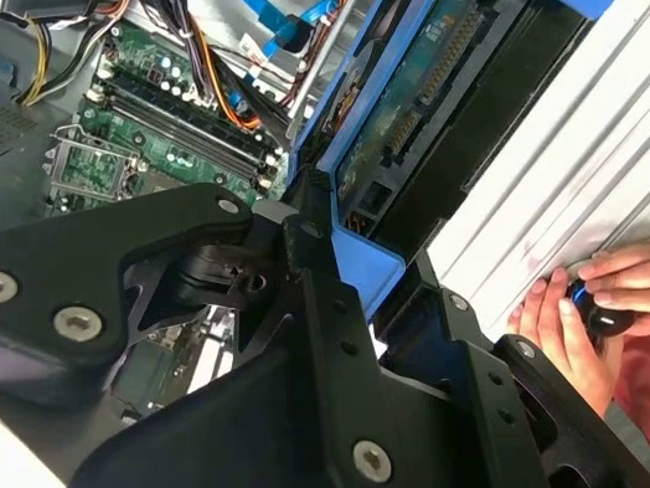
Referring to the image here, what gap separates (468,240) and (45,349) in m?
0.453

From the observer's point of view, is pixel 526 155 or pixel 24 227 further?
pixel 526 155

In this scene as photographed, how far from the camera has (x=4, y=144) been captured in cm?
33.6

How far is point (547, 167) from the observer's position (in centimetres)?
44.3

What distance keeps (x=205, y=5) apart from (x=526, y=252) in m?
0.365

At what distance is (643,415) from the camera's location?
2.229ft

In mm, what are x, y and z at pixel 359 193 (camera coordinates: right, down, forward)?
(9, -13, 129)

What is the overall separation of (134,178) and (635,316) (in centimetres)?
47.5

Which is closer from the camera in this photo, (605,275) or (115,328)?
(115,328)

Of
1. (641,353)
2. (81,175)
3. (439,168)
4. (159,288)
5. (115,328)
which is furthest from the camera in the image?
(641,353)

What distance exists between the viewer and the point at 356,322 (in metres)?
0.087

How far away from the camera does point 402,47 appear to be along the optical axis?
0.444 feet

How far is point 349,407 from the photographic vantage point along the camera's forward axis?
69mm

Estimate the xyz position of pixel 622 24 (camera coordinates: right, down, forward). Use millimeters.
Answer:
(234, -173, 385)

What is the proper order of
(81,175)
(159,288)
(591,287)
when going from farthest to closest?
(591,287) > (81,175) > (159,288)

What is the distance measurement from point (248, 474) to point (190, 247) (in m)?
0.049

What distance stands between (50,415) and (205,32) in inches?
15.04

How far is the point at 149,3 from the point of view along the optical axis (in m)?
0.370

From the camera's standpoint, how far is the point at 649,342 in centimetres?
67.6

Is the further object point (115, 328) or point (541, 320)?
point (541, 320)

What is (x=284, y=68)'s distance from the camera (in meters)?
0.338

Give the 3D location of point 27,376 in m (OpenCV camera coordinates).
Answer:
(-0.038, 0.017, 0.062)

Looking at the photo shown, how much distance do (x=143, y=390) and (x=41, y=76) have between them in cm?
26.0
